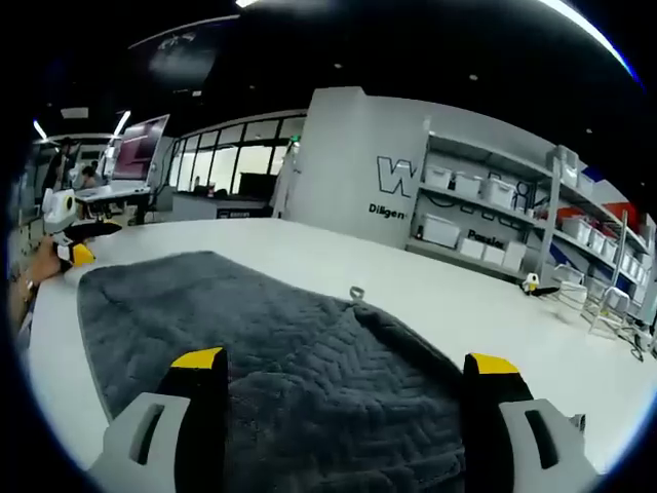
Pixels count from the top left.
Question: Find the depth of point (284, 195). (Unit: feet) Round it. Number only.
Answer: 9

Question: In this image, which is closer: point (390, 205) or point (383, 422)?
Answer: point (383, 422)

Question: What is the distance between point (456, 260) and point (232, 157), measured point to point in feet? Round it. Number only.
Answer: 16

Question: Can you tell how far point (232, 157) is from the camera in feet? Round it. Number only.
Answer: 14

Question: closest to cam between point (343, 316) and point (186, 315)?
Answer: point (186, 315)

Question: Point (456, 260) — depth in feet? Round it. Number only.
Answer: 8

